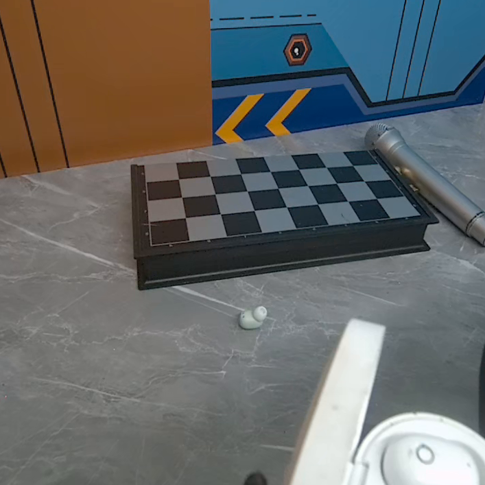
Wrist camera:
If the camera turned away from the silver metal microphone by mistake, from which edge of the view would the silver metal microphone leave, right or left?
Right

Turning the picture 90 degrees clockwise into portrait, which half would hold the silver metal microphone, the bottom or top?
Bottom

